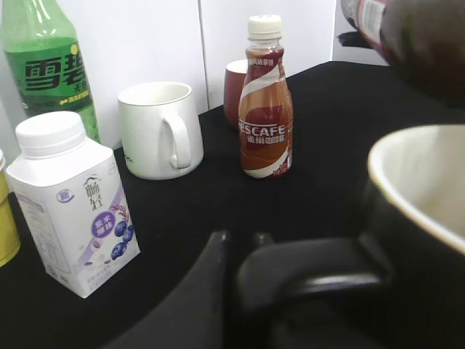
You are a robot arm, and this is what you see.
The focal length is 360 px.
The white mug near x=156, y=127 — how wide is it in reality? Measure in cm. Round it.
I'd put it at 9 cm.

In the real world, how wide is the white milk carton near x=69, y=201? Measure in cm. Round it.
My estimate is 7 cm.

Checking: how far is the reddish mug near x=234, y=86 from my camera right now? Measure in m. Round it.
Roughly 0.48 m from the viewpoint.

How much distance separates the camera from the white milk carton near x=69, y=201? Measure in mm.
Looks like 225 mm.

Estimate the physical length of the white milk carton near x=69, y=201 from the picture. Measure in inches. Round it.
Best guess, 5 in.

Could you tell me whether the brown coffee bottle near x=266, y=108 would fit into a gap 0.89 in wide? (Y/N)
N

